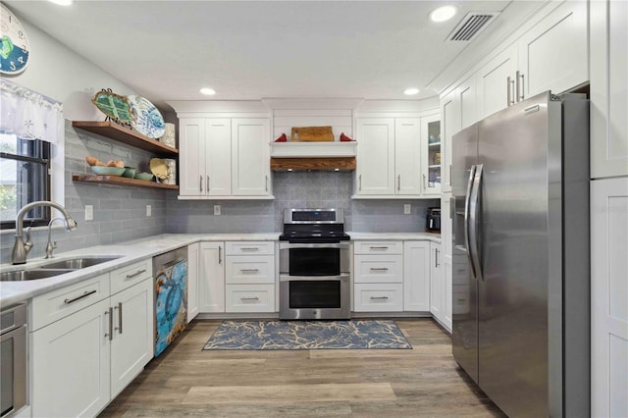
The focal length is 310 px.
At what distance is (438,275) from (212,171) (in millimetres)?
2722

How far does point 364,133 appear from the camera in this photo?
3.60m

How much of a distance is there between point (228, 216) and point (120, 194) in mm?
1256

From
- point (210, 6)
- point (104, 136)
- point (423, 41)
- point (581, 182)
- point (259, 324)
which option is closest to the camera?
point (581, 182)

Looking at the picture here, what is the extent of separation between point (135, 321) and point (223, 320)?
139cm

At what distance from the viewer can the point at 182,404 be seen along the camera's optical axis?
6.38ft

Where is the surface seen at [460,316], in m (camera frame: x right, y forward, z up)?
(1.03, 2.18, -0.75)

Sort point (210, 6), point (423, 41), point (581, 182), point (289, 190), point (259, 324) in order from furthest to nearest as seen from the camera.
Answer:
point (289, 190) > point (259, 324) > point (423, 41) > point (210, 6) > point (581, 182)

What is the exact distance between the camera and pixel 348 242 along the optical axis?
11.1ft

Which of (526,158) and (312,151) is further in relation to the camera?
(312,151)

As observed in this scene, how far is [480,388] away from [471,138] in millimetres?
1584

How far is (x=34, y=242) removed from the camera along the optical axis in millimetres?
2010

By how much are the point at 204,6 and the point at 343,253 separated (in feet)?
8.07

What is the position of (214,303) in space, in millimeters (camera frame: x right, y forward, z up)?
(-1072, 3344, -1019)

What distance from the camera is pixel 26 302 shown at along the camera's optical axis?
128cm

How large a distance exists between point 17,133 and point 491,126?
2.81 meters

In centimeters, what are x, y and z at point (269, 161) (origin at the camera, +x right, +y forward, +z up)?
(-52, 361, 55)

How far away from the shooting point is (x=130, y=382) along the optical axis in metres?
2.08

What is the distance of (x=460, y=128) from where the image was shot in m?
2.64

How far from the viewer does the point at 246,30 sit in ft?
6.93

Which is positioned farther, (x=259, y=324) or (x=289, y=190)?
(x=289, y=190)

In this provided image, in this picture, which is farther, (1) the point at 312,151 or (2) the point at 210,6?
(1) the point at 312,151

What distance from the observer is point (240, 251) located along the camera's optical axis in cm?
337
